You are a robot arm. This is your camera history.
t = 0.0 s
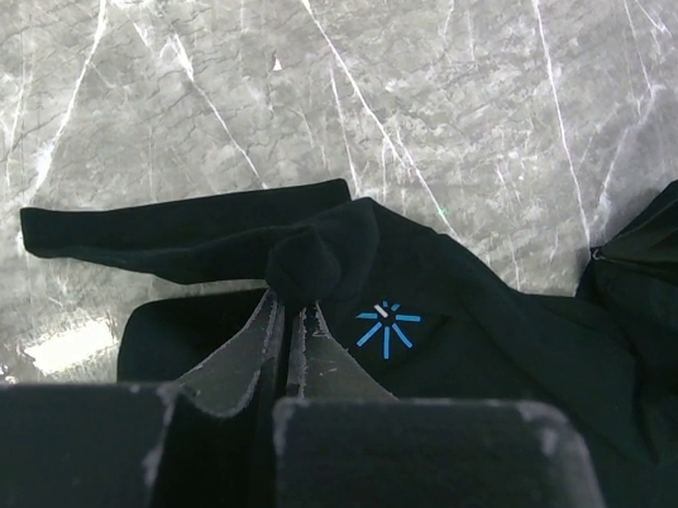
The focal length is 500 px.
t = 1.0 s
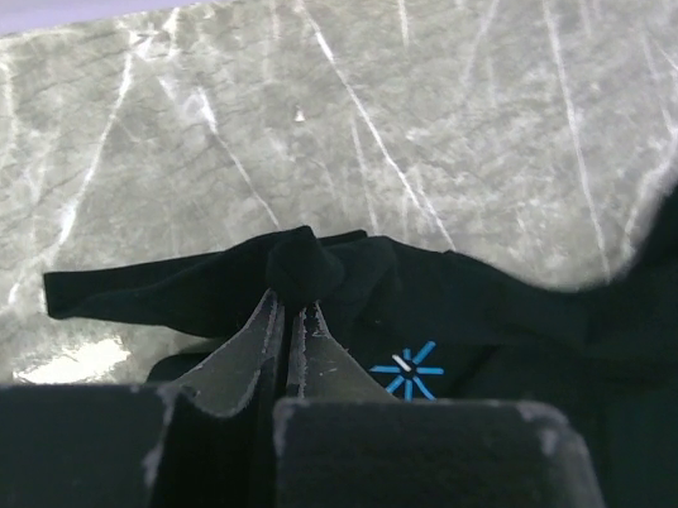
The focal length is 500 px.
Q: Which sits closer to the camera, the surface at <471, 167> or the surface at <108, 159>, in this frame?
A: The surface at <108, 159>, I think.
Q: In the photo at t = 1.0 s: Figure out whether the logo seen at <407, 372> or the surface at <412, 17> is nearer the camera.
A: The nearer one is the logo seen at <407, 372>.
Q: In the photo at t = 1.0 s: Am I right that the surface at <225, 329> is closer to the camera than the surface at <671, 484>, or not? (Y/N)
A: Y
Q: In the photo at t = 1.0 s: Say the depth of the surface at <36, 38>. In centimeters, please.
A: Its depth is about 27.9 centimeters.
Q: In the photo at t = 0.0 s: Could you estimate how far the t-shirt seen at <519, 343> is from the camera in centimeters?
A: Maybe 34.2 centimeters.
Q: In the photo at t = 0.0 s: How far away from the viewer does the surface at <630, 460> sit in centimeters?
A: Maybe 36.5 centimeters.
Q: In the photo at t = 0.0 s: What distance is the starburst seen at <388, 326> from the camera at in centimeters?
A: It's 32.4 centimeters away.
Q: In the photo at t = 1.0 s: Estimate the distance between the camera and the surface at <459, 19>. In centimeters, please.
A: Approximately 39.6 centimeters.
